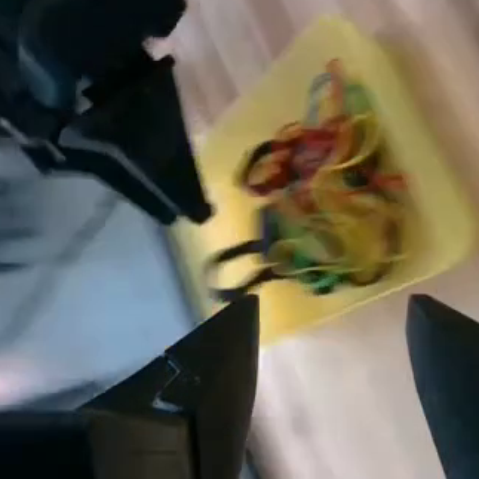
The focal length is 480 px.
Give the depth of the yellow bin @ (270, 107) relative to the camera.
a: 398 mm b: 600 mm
a
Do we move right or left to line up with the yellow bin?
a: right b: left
b
